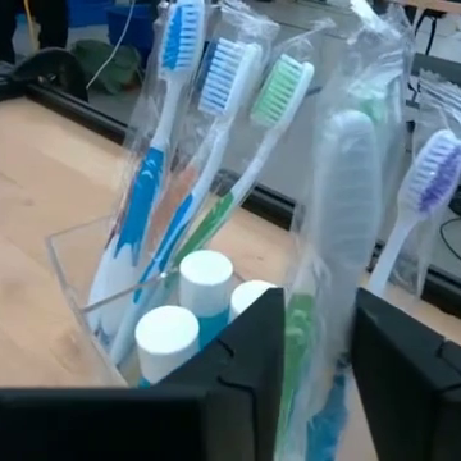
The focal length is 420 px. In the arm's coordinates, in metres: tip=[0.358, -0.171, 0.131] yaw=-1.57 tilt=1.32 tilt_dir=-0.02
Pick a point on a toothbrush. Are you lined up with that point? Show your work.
Toothbrush: at (237, 56)
Where the gripper would land if lowered straight down: (314, 302)
Error right in the picture ~ -0.027 m
Error up in the picture ~ 0.090 m
Picture right, in the arm's axes = (cos(yaw), sin(yaw)) = (cos(-1.57), sin(-1.57)) = (0.001, -1.000)
Picture up, in the arm's axes = (-sin(yaw), cos(yaw)) = (1.000, 0.001)
Move = error right * picture right + error up * picture up = -0.027 * (0.001, -1.000) + 0.090 * (1.000, 0.001) = (0.090, 0.027) m
Target = tip + move = (0.358, -0.171) + (0.090, 0.027) = (0.448, -0.144) m
Length of the move = sqrt(0.090**2 + 0.027**2) = 0.094 m
Lined up (within 0.02 m)? 0.094 >= 0.02, so no
